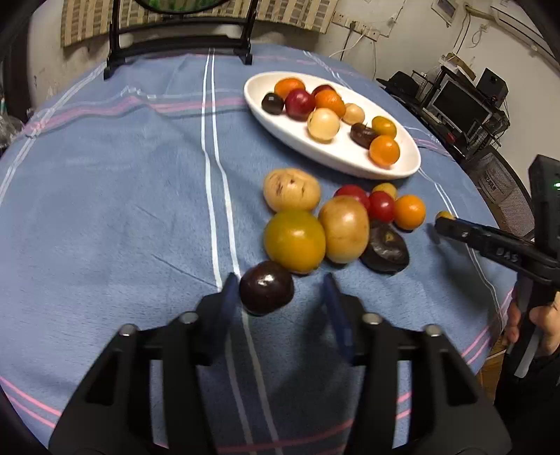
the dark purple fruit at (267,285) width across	0.031 metres
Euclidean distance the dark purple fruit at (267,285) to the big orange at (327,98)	0.238 metres
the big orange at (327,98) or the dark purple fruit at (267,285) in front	the dark purple fruit
